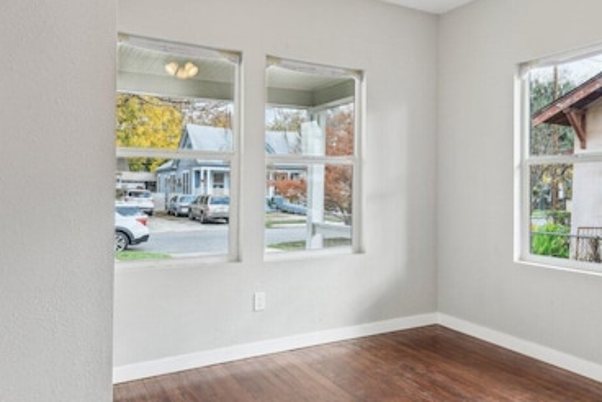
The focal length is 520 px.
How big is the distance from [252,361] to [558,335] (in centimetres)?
219

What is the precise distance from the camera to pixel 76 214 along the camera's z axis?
219cm

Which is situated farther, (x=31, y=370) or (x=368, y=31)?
(x=368, y=31)

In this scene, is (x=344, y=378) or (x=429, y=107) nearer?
(x=344, y=378)

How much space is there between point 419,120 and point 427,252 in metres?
1.22

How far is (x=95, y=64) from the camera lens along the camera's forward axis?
86.6 inches

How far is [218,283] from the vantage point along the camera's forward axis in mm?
3798

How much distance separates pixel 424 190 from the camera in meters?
4.65

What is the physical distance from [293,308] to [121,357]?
124cm

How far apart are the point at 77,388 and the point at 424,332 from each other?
2995 mm

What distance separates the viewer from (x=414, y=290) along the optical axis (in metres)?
4.63

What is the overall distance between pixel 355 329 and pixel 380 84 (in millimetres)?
2086

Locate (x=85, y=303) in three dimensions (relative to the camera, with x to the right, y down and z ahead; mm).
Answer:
(-861, 413, 2221)

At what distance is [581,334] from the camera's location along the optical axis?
3370 millimetres

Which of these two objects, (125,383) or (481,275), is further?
(481,275)

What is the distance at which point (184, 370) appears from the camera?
3.66 metres

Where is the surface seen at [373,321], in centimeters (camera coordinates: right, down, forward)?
(64, 103, 442)

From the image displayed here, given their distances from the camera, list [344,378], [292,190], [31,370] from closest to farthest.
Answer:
1. [31,370]
2. [344,378]
3. [292,190]

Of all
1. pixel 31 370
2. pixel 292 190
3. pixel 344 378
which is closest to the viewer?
pixel 31 370

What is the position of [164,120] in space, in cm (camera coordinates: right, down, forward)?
(-93, -56, 369)

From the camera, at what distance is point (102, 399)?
2.26 meters

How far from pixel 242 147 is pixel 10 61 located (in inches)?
74.5

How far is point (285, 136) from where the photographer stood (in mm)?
4102
